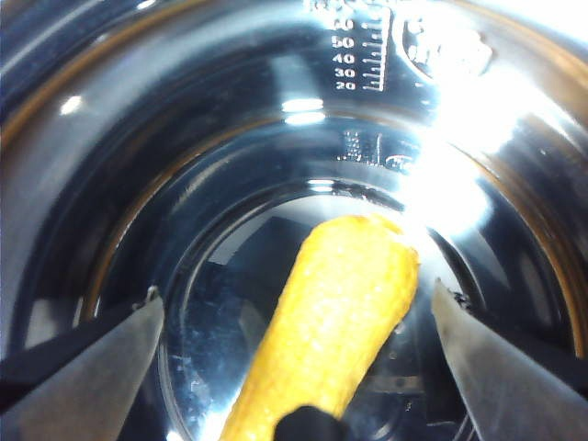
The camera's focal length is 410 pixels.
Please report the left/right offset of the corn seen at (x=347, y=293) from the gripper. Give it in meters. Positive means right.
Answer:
0.014
